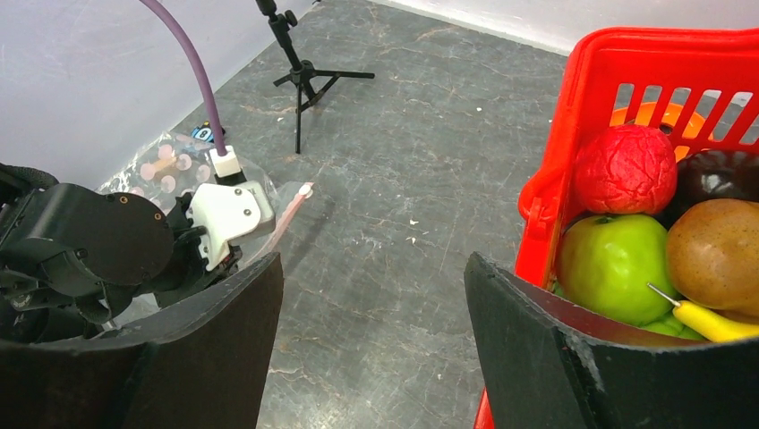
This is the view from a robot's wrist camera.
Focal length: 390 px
The side-to-side move that centers the gripper on the green apple at pixel (x=608, y=268) is 15 centimeters to the right.
The approach-axis offset between the TCP and the green apple at pixel (x=608, y=268) is 5 centimeters.
